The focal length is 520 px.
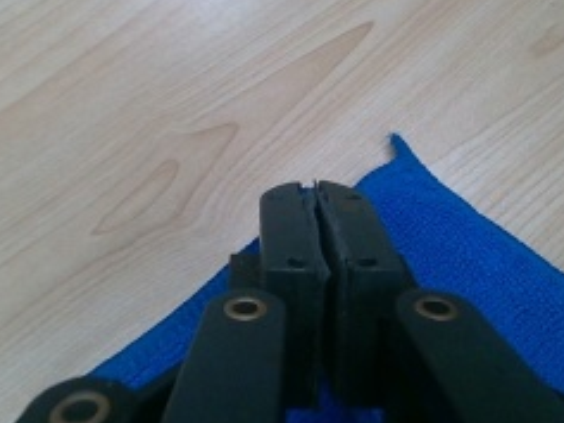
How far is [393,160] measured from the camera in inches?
7.03

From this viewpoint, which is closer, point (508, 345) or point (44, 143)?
point (508, 345)

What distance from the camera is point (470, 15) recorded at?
0.686 ft

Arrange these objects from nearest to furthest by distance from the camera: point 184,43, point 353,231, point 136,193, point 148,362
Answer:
point 353,231
point 148,362
point 136,193
point 184,43

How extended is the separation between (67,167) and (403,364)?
142 mm

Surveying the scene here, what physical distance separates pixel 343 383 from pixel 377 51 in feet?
0.492

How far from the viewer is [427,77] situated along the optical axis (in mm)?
195

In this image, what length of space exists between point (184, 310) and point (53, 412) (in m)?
0.095

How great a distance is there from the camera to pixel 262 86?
19.1 centimetres

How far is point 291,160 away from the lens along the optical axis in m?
0.178

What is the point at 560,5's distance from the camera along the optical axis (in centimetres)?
21.2

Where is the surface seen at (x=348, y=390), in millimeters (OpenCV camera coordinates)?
(10, 28, 83)

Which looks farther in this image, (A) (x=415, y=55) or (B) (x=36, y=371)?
(A) (x=415, y=55)

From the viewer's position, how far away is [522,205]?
0.174m

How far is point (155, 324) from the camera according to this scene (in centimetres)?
15.3

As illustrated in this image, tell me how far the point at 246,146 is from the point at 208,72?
0.119 ft

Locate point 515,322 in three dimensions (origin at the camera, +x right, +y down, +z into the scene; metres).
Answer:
(0.064, 0.031, 0.147)

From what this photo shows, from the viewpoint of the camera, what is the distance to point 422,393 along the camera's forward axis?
6.5cm

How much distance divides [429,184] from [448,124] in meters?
0.028

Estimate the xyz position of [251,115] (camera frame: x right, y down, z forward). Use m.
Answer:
(-0.011, -0.035, 0.186)

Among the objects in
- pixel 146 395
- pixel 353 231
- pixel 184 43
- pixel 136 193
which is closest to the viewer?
pixel 146 395

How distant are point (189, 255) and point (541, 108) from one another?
13.7 cm

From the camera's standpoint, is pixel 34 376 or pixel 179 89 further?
pixel 179 89
